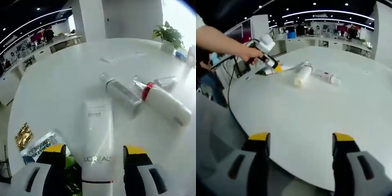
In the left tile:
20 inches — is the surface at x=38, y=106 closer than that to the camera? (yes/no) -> Yes.
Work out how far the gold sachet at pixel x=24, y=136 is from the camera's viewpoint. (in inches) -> Roughly 5.6 inches.
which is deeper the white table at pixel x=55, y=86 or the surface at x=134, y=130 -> The white table at pixel x=55, y=86.
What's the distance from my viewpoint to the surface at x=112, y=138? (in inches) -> Roughly 5.4 inches.
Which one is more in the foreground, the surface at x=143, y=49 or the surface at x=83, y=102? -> The surface at x=83, y=102.
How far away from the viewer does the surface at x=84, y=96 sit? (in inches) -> Roughly 8.4 inches.
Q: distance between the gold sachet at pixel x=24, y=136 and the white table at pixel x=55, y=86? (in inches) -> Roughly 7.3 inches.
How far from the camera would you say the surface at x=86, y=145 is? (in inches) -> Roughly 5.1 inches.
